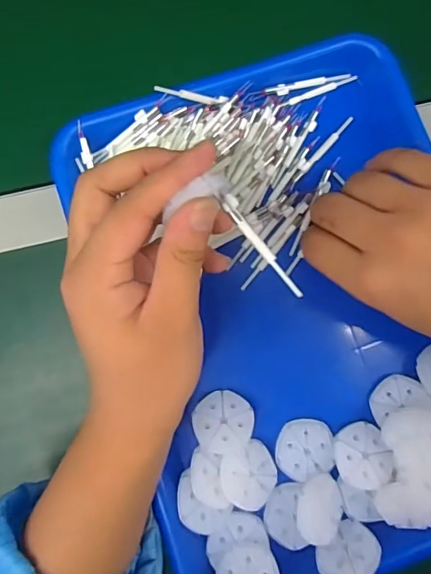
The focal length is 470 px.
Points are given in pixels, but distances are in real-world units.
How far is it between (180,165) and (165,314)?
70mm

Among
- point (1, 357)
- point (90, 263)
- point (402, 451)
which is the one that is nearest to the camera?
point (90, 263)

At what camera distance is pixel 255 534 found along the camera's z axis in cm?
31.8

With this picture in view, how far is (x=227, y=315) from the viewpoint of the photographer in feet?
1.080

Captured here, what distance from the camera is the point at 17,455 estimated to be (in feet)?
1.093

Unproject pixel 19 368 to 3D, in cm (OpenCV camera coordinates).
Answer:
(-13.4, 5.4, 33.9)

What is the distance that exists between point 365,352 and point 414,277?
0.339 ft

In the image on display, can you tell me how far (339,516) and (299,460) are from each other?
0.041 meters

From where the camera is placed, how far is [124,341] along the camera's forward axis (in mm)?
223

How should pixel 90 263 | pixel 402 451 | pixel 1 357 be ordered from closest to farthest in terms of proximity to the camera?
pixel 90 263 < pixel 402 451 < pixel 1 357

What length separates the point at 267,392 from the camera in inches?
12.96

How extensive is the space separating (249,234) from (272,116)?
0.135 meters

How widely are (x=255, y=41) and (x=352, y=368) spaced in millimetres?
681

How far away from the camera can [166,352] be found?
228 mm

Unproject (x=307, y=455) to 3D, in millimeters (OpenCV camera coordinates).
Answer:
(60, 107, 319)

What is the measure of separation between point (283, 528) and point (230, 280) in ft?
0.526

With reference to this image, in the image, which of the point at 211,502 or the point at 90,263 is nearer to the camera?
the point at 90,263

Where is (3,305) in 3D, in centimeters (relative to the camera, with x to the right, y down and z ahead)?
(-14.7, 1.1, 33.8)

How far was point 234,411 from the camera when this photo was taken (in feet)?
1.038

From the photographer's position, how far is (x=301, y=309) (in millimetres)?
332

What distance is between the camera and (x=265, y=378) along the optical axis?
33.0cm

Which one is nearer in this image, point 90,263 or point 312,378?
point 90,263
